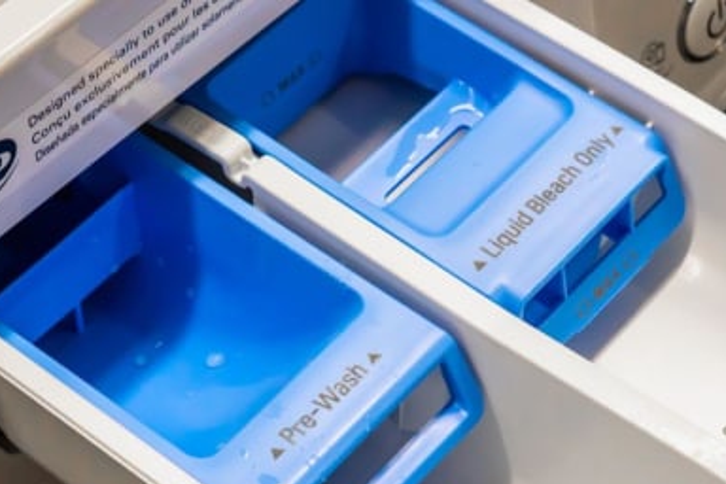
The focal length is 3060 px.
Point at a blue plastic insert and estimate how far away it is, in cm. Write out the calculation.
Pixel: (222, 341)
Edges: (17, 227), (437, 462)
Size in the image = sqrt((437 - 17)^2 + (462 - 227)^2) = 481 px
True size: about 11.1 cm
Depth = focal length * true size / size in the image = 3060 * 11.1 / 481 = 70.6 cm
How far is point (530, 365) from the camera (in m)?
0.669
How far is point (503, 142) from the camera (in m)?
0.712
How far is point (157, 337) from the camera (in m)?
0.722
